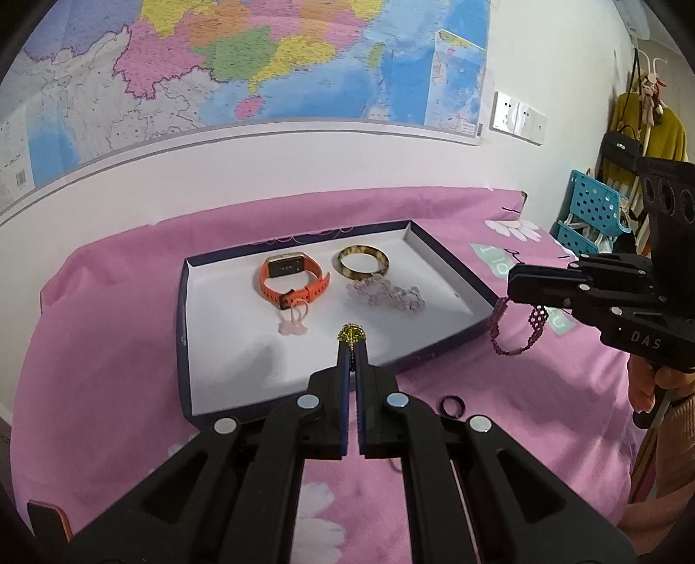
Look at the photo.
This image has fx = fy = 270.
Q1. I want to know how far the spot at (x=329, y=298) is from the camera.
A1. 27 centimeters

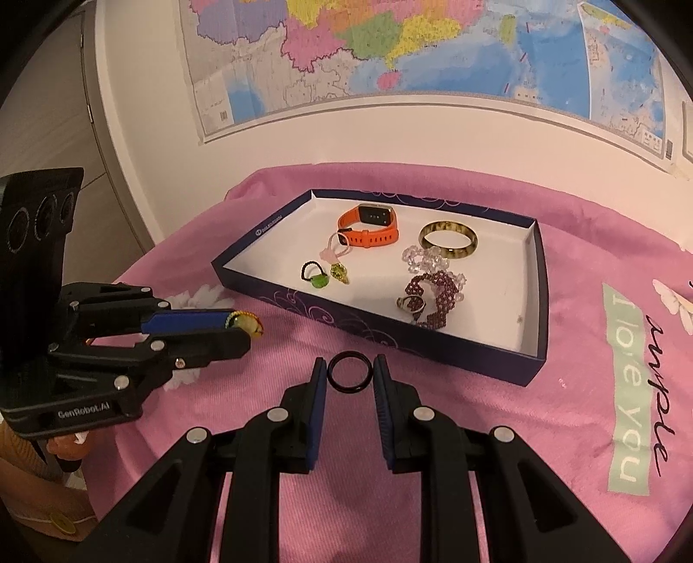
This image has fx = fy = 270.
Q2. I want to know how far the spot at (x=224, y=236) is from the camera.
A2. 36 centimeters

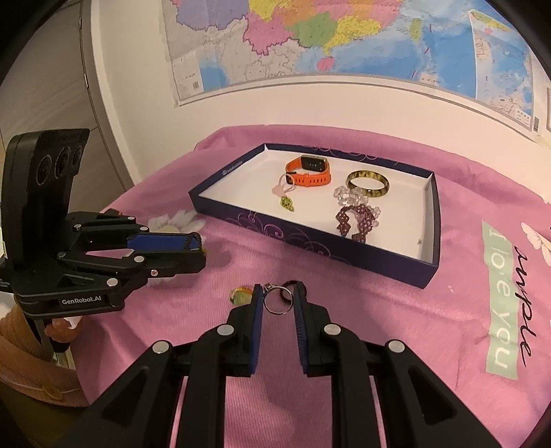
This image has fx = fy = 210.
Q3. I want to know how far the spot at (x=198, y=200) is from the camera.
A3. 26 centimeters

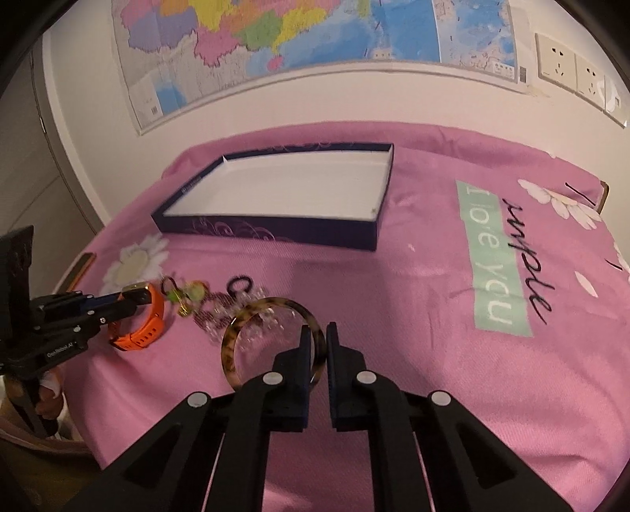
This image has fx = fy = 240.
Q4. I want to know how far the spot at (x=268, y=242) is from the camera.
A4. 23 centimeters

